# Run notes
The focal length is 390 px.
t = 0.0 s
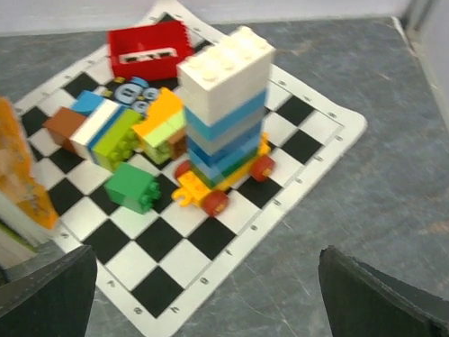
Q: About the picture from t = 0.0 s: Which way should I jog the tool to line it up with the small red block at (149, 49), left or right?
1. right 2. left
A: 2
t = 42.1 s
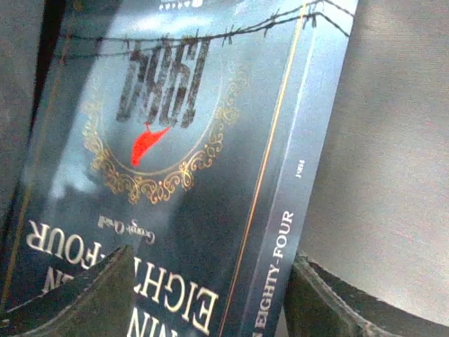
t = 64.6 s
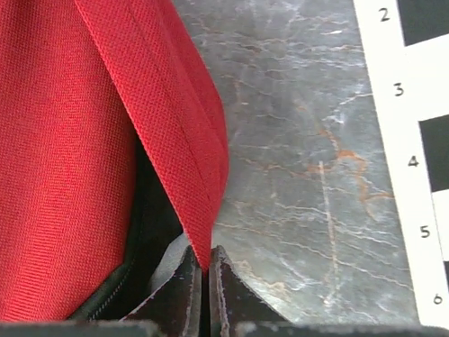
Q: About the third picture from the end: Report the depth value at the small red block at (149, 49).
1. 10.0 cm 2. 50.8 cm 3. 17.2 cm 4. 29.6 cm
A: 2
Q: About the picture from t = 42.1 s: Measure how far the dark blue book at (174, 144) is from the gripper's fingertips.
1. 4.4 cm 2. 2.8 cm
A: 1
